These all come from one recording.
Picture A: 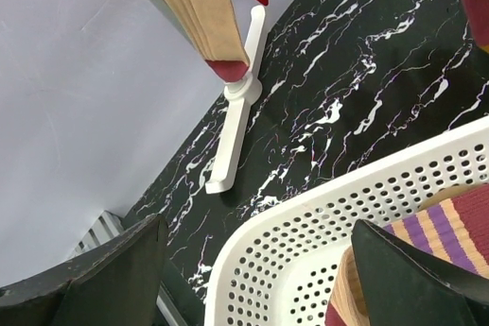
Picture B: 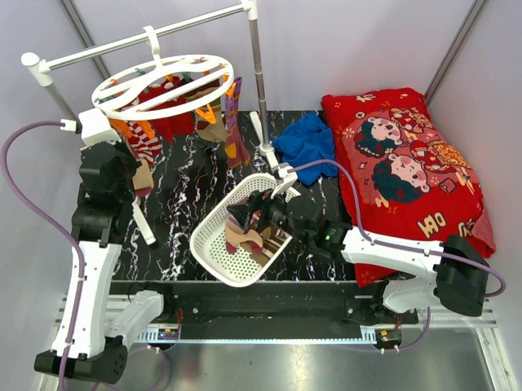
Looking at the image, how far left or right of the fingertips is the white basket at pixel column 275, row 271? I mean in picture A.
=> Right: 0.02 metres
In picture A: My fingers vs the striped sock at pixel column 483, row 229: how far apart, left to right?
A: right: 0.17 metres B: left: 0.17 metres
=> A
